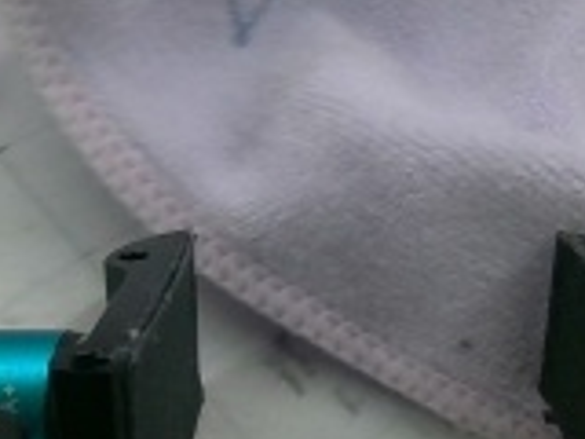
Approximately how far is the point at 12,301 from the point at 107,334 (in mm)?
44

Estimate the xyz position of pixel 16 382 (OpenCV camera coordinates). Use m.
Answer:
(-0.026, 0.015, 0.074)

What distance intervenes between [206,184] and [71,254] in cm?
3.0

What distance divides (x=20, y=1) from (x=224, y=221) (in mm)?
36

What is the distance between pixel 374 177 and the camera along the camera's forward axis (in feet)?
0.37

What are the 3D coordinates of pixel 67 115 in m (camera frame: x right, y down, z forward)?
(-0.027, -0.013, 0.098)

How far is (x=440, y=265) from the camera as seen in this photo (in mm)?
96

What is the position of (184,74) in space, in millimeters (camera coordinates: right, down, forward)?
(-14, -19, 106)

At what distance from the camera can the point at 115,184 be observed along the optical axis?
0.10 meters

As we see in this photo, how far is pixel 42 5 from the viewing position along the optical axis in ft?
0.32

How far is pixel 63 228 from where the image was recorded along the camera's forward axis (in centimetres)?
11.7

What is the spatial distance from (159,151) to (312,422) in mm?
42

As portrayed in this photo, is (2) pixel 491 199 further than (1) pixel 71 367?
Yes

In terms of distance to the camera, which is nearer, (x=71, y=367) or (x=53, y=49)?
(x=71, y=367)

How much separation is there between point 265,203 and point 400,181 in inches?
0.74

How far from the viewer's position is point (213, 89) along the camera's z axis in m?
0.11

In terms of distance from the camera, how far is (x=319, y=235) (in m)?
0.10

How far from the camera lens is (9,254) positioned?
0.377 ft

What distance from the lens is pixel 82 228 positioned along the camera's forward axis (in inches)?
4.61

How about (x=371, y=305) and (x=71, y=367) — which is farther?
(x=371, y=305)

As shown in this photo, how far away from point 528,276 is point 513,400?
0.01 m
